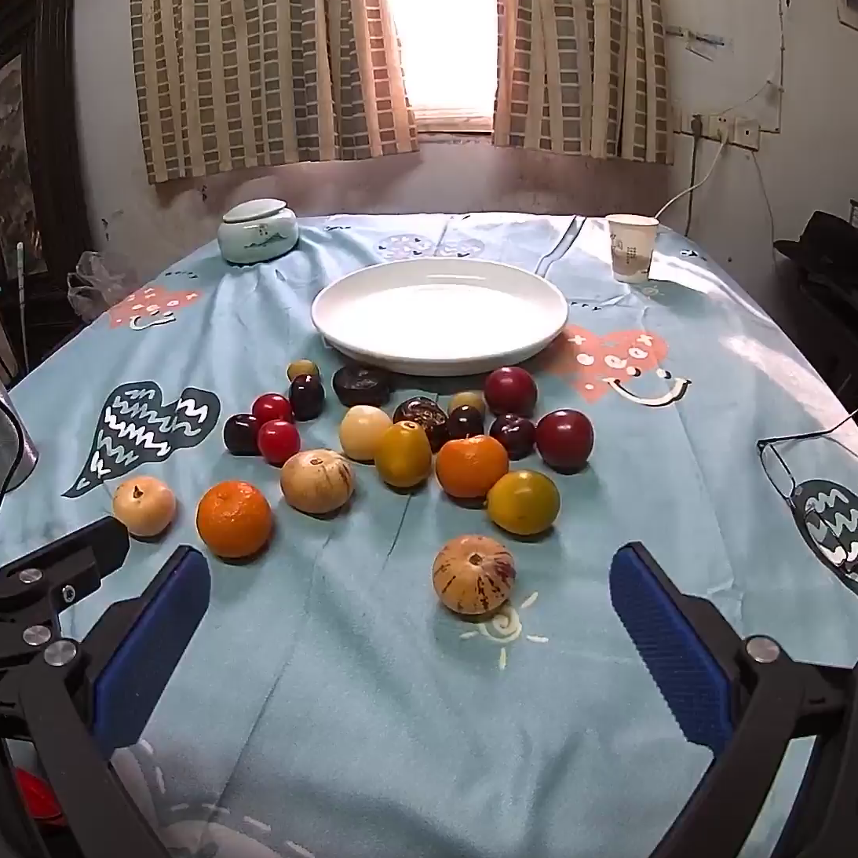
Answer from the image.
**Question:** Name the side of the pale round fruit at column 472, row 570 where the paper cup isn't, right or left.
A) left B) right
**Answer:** A) left

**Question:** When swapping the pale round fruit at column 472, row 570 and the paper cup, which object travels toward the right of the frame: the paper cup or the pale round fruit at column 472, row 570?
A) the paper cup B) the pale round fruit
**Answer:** B) the pale round fruit

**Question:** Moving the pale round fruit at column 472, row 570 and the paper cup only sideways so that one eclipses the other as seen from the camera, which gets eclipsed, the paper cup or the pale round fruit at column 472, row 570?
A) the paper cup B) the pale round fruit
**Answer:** A) the paper cup

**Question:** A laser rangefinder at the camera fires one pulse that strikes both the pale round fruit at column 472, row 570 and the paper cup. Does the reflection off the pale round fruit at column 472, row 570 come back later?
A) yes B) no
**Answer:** B) no

